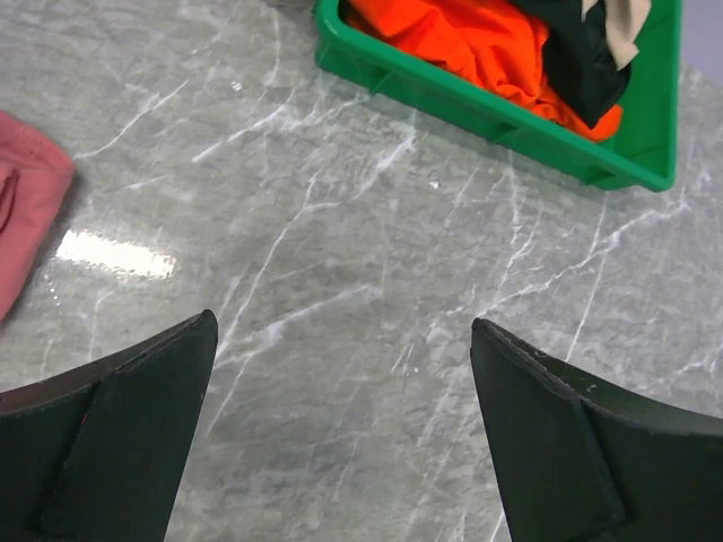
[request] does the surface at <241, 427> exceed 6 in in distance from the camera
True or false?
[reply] True.
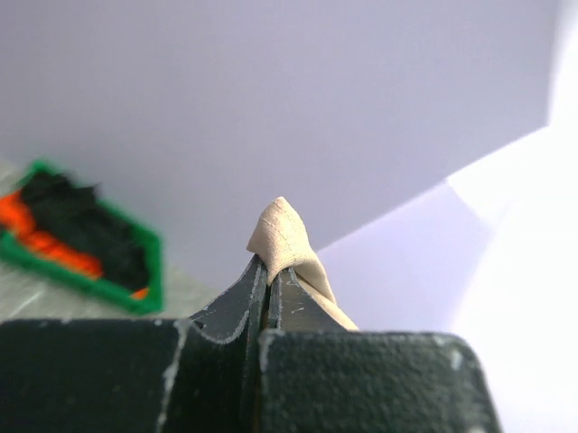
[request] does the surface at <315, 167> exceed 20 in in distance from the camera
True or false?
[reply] True.
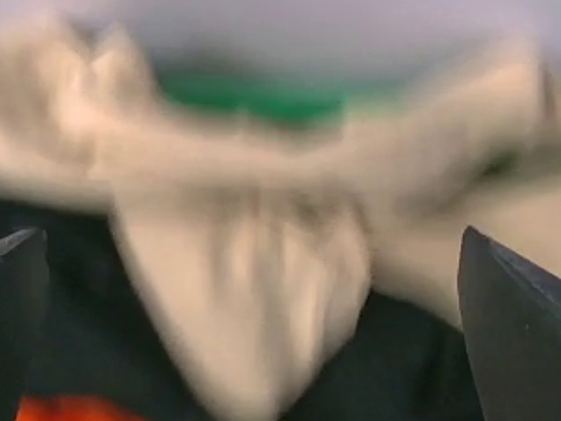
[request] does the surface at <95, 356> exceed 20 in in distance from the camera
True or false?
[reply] False.
